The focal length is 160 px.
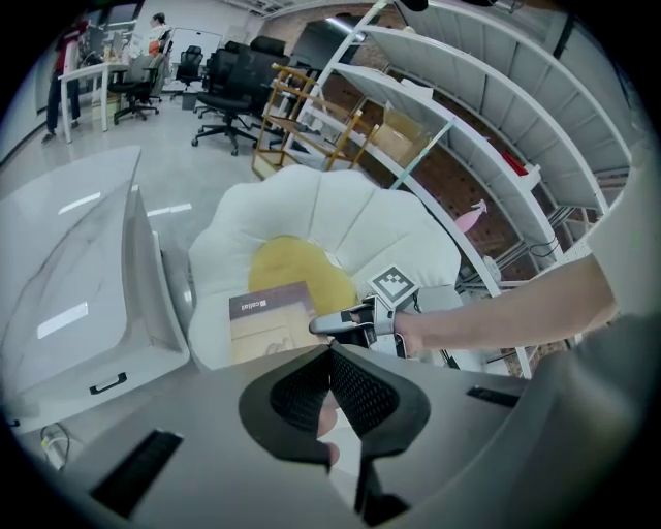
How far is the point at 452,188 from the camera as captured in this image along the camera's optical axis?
1.05 m

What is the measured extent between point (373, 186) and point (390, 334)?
56.5cm

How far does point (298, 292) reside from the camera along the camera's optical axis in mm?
308

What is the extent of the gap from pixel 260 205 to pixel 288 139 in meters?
1.16

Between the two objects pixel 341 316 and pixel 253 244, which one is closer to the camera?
pixel 341 316

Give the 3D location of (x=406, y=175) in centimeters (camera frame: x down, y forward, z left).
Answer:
(-47.1, 69.9, -39.7)

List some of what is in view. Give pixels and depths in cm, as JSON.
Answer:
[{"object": "book", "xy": [271, 321], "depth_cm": 26.1}, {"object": "cushion", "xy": [288, 263], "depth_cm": 46.2}]

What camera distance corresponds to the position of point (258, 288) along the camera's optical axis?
0.39m

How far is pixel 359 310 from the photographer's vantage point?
9.84 inches

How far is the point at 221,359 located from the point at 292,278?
0.27 metres

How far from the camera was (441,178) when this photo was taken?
3.552 feet

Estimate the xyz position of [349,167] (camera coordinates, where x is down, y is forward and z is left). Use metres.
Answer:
(-0.614, 0.885, -0.124)

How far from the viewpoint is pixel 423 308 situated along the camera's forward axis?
41.7 centimetres

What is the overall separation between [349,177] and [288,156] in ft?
3.07

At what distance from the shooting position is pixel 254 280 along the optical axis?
1.310 feet

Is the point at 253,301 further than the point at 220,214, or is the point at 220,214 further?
the point at 220,214

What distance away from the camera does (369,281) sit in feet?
0.83
